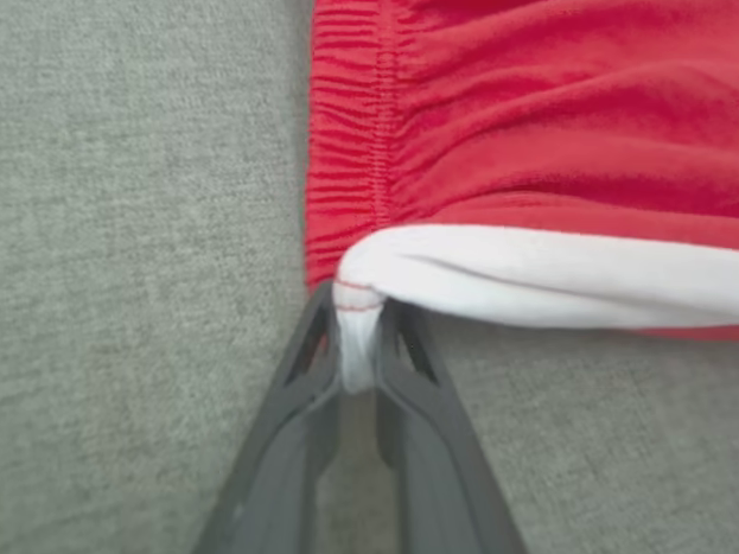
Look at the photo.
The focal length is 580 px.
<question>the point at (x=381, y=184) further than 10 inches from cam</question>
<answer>no</answer>
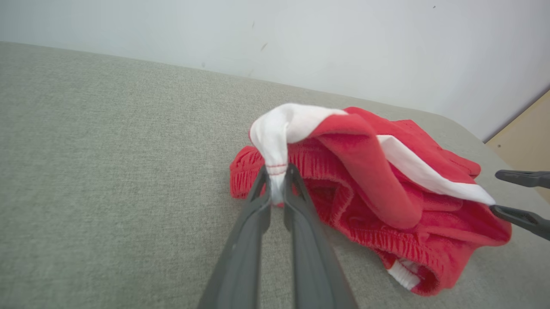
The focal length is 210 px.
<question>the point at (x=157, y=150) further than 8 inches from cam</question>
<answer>no</answer>
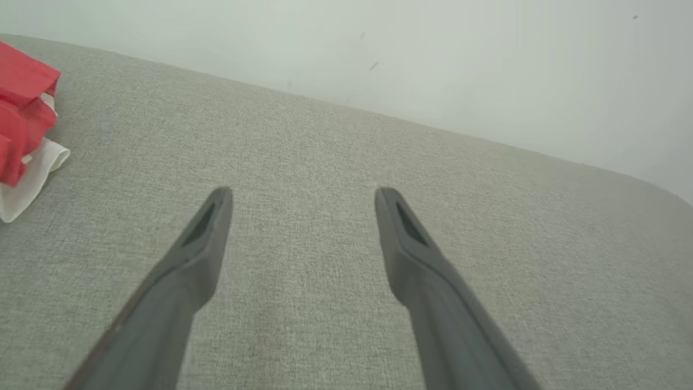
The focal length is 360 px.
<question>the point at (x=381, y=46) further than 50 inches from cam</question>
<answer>no</answer>
